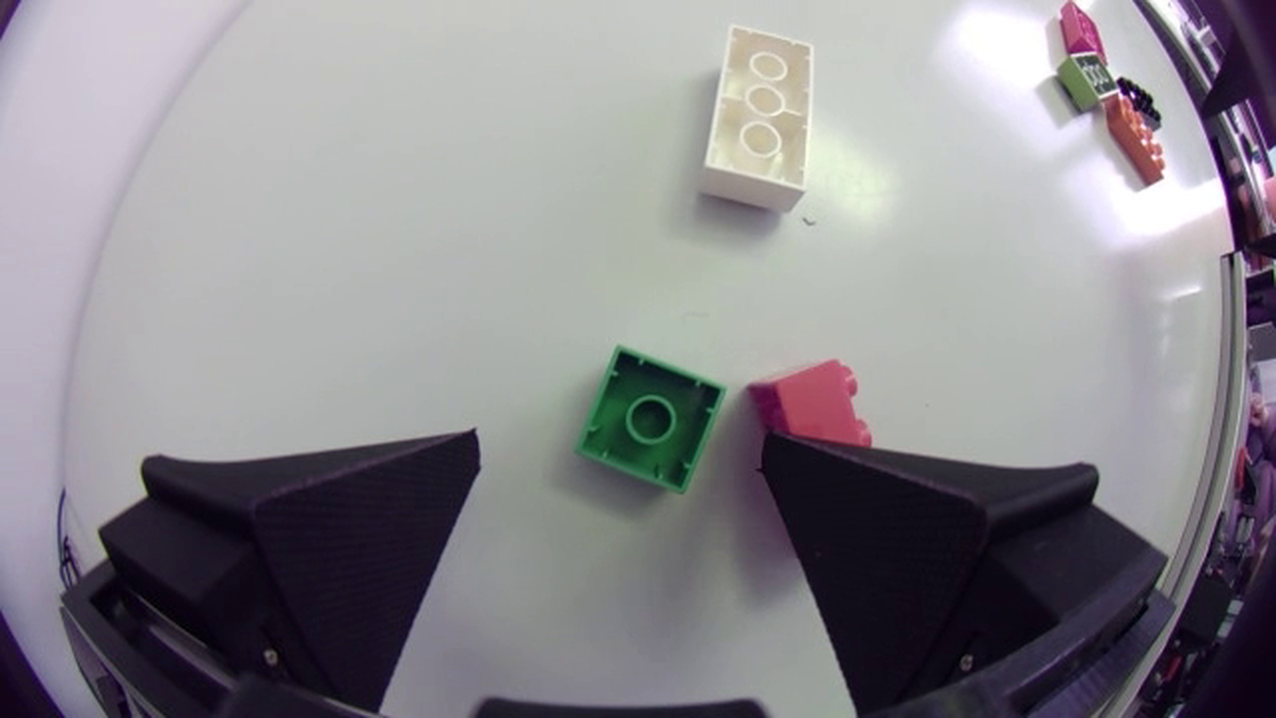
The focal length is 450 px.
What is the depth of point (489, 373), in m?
0.144
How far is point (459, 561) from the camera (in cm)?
13.6
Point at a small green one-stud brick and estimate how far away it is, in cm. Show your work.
Pixel: (652, 411)
Endpoints: (596, 398), (704, 441)
Apparent size = sqrt((704 - 596)^2 + (441 - 398)^2) = 116 px
Real size ≈ 3.1 cm
Depth = focal length * real size / apparent size = 450 * 3.1 / 116 = 12.0 cm
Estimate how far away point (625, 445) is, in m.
0.121
